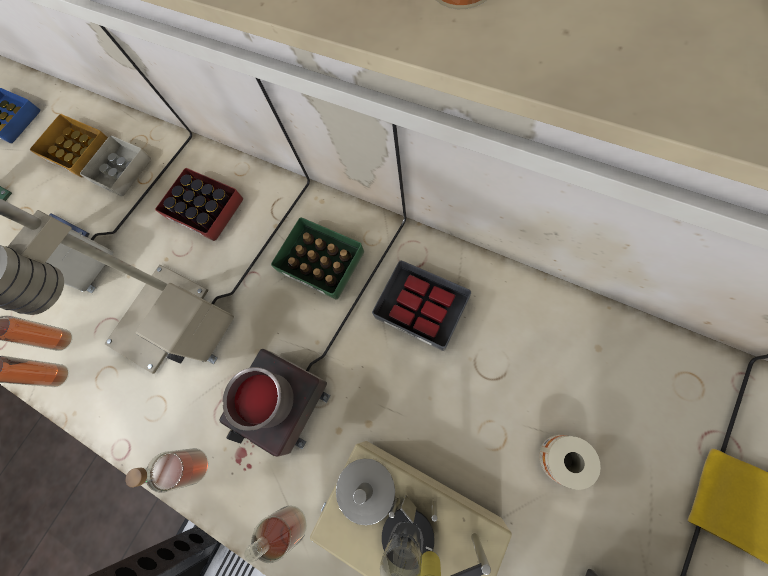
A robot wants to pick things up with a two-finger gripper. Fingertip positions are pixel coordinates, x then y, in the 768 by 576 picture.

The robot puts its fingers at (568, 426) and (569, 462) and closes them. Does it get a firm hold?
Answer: Yes

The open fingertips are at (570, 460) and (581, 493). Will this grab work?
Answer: Yes

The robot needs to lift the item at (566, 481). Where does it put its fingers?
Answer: [[564, 490], [568, 463]]

